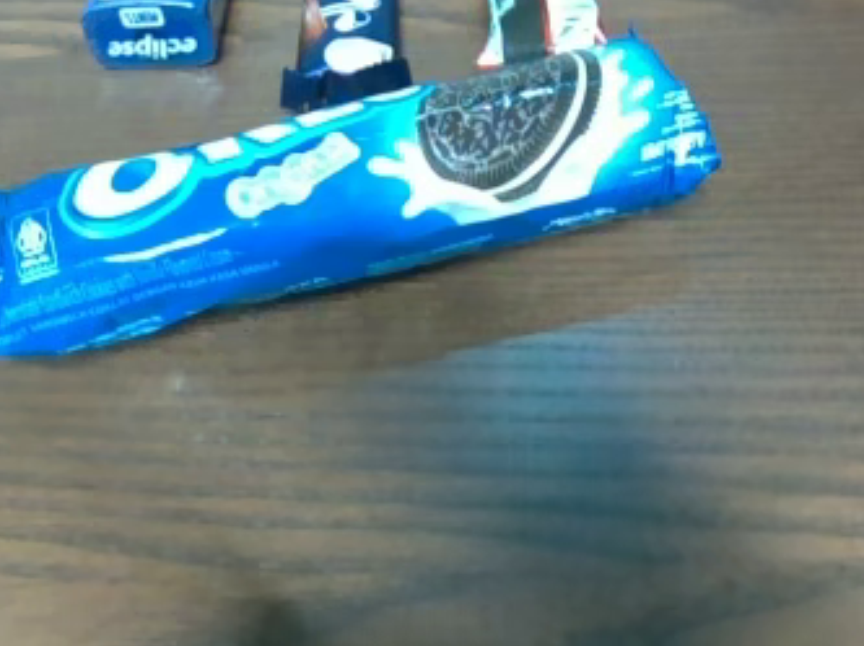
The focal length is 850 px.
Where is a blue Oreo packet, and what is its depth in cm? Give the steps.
Position in the image: (426, 175)
Opposite edges: (310, 113), (348, 280)
Apparent size = sqrt((348 - 310)^2 + (280 - 113)^2) = 171 px
True size ≈ 4.0 cm
Distance from the camera = focal length * true size / apparent size = 850 * 4.0 / 171 = 19.9 cm
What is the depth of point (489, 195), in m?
0.196
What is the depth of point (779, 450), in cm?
19.4
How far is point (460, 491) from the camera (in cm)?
19.5
